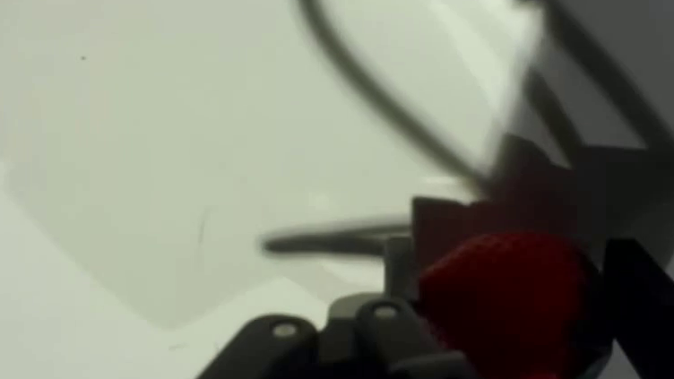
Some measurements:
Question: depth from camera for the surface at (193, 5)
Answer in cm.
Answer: 19.1 centimeters.

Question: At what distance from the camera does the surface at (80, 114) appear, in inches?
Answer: 8.8 inches.

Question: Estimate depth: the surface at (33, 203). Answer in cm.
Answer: 24.7 centimeters.

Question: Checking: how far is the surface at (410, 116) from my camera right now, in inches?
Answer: 7.1 inches.

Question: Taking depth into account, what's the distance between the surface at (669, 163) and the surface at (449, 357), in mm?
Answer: 94 millimeters.

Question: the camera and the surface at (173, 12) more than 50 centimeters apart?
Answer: No.

